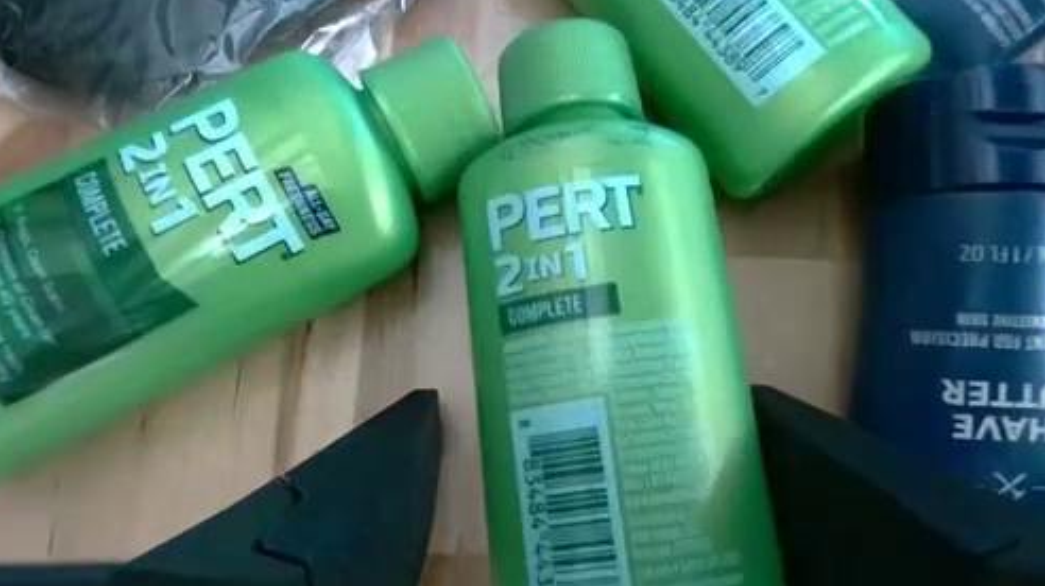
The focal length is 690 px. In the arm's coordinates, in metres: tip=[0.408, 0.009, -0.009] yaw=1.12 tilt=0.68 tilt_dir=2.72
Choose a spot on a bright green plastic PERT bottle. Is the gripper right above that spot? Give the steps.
Bright green plastic PERT bottle: pixel (619, 400)
Spot straight below the gripper: (602, 411)
Gap right in the image ≈ 0.000 m
Gap up in the image ≈ -0.002 m
Image right, in the arm's axes = (cos(yaw), sin(yaw)) = (cos(1.12), sin(1.12)) = (0.436, 0.900)
Image up, in the arm's axes = (-sin(yaw), cos(yaw)) = (-0.900, 0.436)
Move = gap right × image right + gap up × image up = 0.000 × (0.436, 0.900) + (-0.002) × (-0.900, 0.436) = (0.002, -0.001) m
Target = tip + move = (0.408, 0.009) + (0.002, -0.001) = (0.410, 0.008) m
Length of the move = √(0.002² + (-0.001)²) = 0.002 m
Lined up (within 0.02 m)? 0.002 < 0.02, so yes
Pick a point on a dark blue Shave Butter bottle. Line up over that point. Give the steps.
Dark blue Shave Butter bottle: pixel (982, 315)
Spot straight below the gripper: (602, 411)
Gap right in the image ≈ 0.051 m
Gap up in the image ≈ 0.010 m
Image right, in the arm's axes = (cos(yaw), sin(yaw)) = (cos(1.12), sin(1.12)) = (0.436, 0.900)
Image up, in the arm's axes = (-sin(yaw), cos(yaw)) = (-0.900, 0.436)
Move = gap right × image right + gap up × image up = 0.051 × (0.436, 0.900) + 0.010 × (-0.900, 0.436) = (0.013, 0.050) m
Target = tip + move = (0.408, 0.009) + (0.013, 0.050) = (0.421, 0.059) m
Length of the move = √(0.013² + 0.050²) = 0.052 m
Lined up before moving (within 0.02 m)? 0.052 ≥ 0.02, so no
